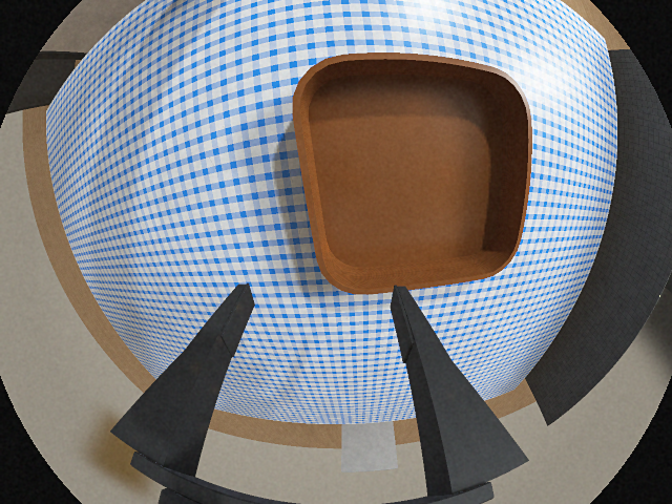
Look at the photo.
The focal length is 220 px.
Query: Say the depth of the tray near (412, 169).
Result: 191mm
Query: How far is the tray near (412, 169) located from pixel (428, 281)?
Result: 108mm
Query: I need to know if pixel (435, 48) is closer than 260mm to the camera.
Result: yes
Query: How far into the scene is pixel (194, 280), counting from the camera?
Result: 264mm
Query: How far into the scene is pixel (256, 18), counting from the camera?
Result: 120mm
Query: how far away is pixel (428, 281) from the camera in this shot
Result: 201mm
